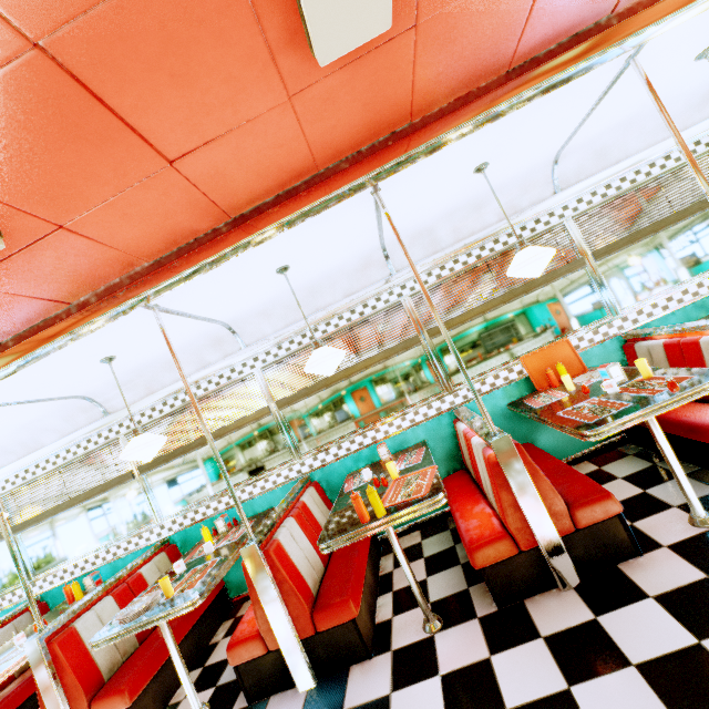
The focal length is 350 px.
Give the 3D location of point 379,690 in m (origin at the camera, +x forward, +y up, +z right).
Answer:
(2.28, -2.16, 0.16)

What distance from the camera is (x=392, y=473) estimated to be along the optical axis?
3195 millimetres

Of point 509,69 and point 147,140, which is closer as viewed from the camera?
point 147,140

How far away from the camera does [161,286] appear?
2.45 m

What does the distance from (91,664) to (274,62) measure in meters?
4.53

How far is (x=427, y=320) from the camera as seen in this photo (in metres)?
4.19

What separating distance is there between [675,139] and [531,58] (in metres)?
1.20

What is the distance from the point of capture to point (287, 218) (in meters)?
2.35

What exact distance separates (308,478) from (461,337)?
2.44m

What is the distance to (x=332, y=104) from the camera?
1.87 metres

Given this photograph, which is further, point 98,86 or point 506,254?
point 506,254

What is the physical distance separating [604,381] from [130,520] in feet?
18.2

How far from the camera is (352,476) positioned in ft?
13.1

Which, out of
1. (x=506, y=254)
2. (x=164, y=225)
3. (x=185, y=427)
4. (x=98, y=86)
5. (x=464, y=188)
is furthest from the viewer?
(x=185, y=427)

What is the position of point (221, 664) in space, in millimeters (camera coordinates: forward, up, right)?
(3330, -2909, -1254)

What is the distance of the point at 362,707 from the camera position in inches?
87.4

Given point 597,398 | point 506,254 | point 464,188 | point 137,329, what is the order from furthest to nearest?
point 506,254 → point 464,188 → point 137,329 → point 597,398

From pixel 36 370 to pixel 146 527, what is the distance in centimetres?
254

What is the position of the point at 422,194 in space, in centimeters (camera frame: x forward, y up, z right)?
(315, 142, 61)

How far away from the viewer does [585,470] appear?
3.73 metres

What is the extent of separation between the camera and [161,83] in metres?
1.38

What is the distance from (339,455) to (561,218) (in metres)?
3.72

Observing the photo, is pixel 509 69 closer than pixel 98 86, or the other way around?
pixel 98 86
